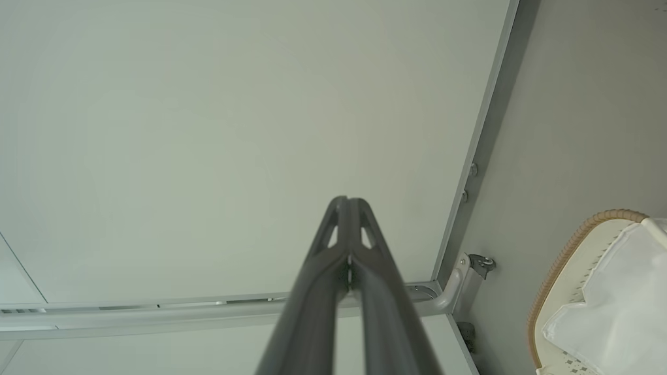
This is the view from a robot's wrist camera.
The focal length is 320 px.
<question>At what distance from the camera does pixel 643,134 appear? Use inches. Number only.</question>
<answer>17.2</answer>
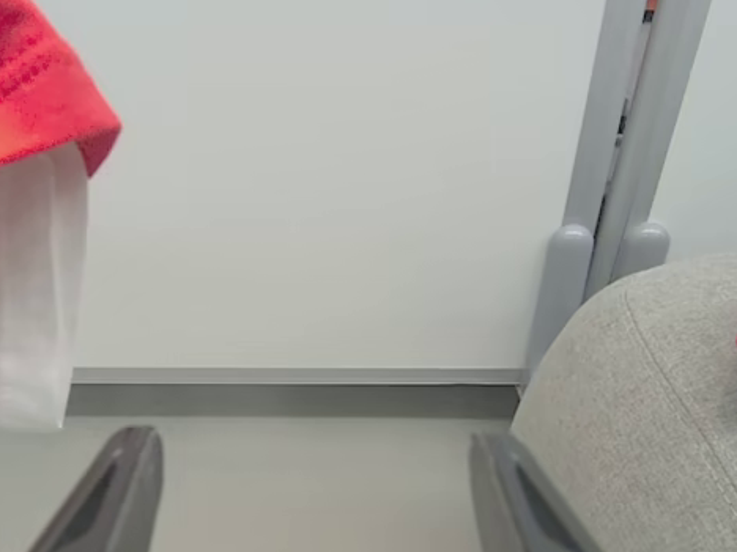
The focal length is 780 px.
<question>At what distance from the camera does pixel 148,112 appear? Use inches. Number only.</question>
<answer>25.6</answer>
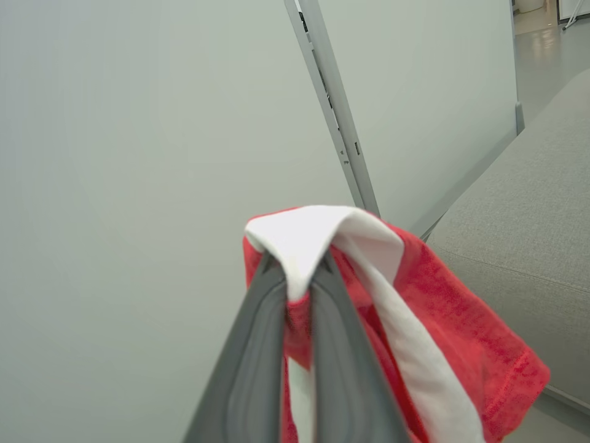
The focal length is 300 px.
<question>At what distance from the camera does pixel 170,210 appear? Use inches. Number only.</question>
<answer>21.0</answer>
